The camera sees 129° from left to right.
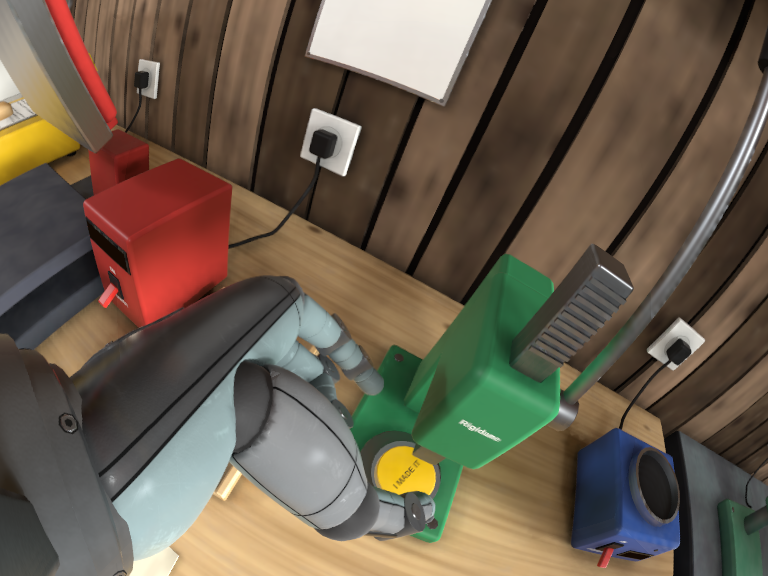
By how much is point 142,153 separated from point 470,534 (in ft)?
2.009

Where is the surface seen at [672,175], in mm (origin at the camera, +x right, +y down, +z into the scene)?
(381, -148, 318)

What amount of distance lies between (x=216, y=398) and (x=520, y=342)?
0.142 metres

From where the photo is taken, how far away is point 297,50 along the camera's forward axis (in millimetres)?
417

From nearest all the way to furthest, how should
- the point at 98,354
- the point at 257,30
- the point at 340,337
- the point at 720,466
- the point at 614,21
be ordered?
the point at 98,354, the point at 340,337, the point at 614,21, the point at 257,30, the point at 720,466

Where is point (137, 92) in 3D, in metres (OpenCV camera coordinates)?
(-0.565, -0.448, 0.544)

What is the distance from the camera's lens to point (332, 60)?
0.402 metres

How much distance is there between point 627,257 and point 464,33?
37.6 centimetres

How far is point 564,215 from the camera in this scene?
414mm

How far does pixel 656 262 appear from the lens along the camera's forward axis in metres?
0.385

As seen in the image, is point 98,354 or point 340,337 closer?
point 98,354

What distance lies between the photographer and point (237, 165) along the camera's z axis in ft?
1.883

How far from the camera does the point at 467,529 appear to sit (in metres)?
0.281

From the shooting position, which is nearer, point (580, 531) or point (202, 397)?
point (202, 397)

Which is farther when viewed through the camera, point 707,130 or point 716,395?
point 716,395

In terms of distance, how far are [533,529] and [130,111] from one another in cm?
111.6

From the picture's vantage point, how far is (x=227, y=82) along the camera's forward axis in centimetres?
48.3

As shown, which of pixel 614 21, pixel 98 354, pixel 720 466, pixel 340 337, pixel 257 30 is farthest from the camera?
pixel 720 466

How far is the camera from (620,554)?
25.7cm

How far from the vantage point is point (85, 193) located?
1.271 feet

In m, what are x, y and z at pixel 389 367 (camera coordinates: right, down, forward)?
(0.006, 0.090, 0.380)

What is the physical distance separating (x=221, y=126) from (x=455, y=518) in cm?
70.4

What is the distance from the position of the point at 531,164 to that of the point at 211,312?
1.407ft
